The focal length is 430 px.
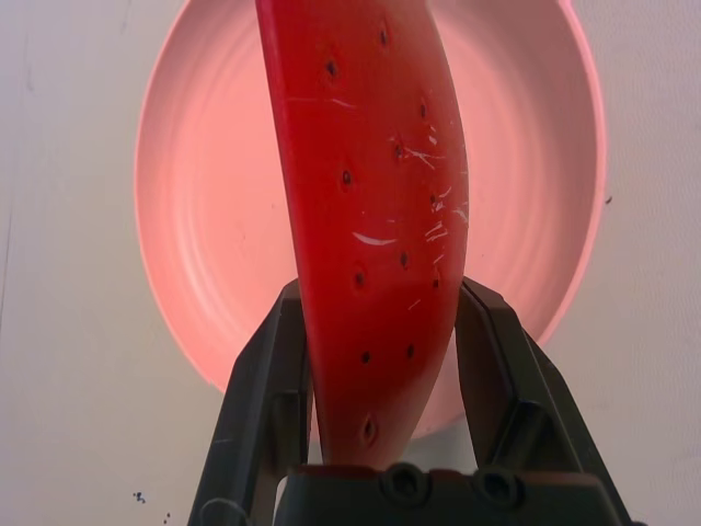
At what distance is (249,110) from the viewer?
0.187m

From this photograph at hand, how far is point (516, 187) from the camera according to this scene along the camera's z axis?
0.141 m

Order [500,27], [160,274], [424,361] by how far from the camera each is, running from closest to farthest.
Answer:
[424,361] → [500,27] → [160,274]

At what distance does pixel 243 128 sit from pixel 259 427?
0.150 metres

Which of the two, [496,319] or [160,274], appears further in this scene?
[160,274]

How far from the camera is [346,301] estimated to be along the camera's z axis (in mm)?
81

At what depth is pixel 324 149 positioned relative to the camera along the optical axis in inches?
2.88

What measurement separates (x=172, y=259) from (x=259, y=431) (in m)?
0.157

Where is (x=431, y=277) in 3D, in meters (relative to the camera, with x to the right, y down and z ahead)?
(0.018, 0.003, 0.097)

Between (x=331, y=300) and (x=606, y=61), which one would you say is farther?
(x=606, y=61)

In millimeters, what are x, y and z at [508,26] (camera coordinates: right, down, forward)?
(50, -75, 134)

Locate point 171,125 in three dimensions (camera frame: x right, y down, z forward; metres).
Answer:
(-0.084, -0.066, 0.202)

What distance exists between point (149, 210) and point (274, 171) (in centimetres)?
7.1

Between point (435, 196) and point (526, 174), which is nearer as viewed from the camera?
point (435, 196)

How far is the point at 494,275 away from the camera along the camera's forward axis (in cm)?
14.4

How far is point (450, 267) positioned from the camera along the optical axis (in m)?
0.104

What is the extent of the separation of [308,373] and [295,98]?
49 mm

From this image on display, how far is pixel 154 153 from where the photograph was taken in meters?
0.206

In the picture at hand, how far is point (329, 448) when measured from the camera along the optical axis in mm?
87

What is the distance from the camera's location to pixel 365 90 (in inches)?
3.05

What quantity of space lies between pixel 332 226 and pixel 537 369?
4.8 centimetres

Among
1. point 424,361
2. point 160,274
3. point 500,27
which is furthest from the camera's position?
point 160,274
